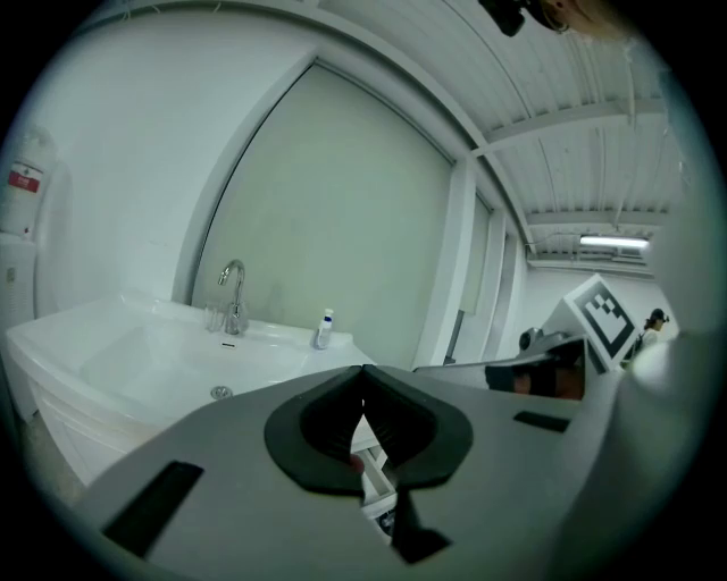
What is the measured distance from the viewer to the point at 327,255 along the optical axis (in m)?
0.864

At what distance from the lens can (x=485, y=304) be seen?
172.5 centimetres

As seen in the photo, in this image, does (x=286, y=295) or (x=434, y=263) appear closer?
(x=286, y=295)

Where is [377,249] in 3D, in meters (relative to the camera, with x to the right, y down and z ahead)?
(0.106, -0.227, 1.014)

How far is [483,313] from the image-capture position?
172.4 cm

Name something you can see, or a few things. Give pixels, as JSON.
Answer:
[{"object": "basin", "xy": [138, 353]}]

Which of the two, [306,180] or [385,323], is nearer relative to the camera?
[306,180]

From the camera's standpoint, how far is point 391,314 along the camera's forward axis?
3.660ft

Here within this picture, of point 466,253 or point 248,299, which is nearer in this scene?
point 248,299

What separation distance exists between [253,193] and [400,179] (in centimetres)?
91.7

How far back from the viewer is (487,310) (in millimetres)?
1694

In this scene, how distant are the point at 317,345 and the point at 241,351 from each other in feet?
0.893

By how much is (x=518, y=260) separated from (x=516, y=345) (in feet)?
5.471

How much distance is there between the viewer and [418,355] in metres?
1.272

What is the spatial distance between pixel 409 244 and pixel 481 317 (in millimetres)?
1370

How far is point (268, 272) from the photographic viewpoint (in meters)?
0.729

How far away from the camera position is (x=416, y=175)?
1.135 m

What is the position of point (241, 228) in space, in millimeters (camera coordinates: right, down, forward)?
(-519, -256, 648)
